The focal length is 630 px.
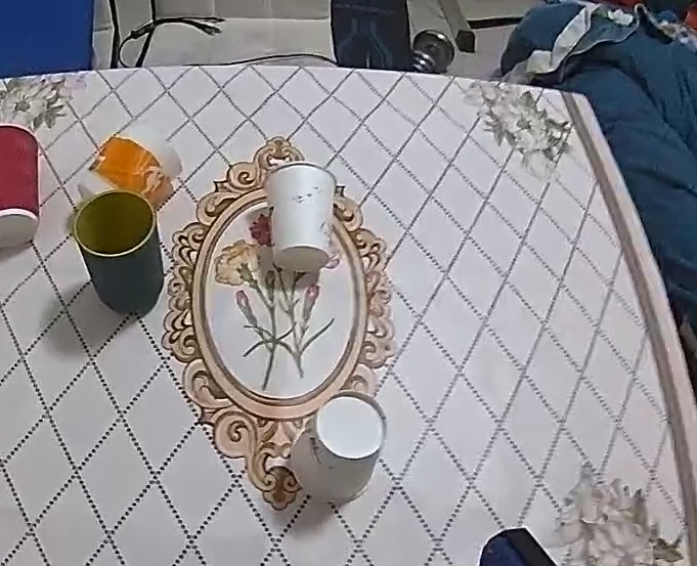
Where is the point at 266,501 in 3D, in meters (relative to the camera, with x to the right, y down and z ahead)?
(-0.062, 0.174, 0.479)

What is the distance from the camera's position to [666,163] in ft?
4.551

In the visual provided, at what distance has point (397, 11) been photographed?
1.869 meters

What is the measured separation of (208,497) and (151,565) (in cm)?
7.2

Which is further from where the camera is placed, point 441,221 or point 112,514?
point 441,221

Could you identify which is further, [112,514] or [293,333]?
[293,333]

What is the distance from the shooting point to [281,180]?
0.588 metres

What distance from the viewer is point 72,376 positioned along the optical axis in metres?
0.508

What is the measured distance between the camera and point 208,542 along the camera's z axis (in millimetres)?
452

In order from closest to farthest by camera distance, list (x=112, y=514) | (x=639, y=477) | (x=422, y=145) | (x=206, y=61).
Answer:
(x=112, y=514), (x=639, y=477), (x=422, y=145), (x=206, y=61)

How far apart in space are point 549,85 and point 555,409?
55.96 inches

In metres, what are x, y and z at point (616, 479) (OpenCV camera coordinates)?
(0.262, 0.175, 0.540)

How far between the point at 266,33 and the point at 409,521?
3.694 feet

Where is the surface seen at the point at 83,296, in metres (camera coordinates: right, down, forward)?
(-0.248, 0.010, 0.554)

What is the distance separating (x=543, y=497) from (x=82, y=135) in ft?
2.032

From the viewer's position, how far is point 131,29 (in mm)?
1335

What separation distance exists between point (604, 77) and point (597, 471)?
1406 mm

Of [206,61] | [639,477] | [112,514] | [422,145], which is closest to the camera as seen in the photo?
[112,514]

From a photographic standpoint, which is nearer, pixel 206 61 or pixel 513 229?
pixel 513 229

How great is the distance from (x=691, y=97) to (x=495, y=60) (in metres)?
0.770

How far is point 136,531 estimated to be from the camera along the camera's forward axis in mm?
446

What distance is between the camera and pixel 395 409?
1.778 ft

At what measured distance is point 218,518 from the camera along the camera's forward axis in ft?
1.523
